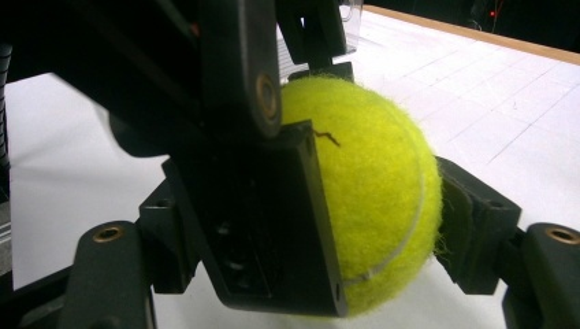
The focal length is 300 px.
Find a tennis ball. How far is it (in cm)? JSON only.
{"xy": [380, 180], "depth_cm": 5.7}
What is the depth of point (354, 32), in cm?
34.0
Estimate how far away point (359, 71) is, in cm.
31.6
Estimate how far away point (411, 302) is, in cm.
13.8
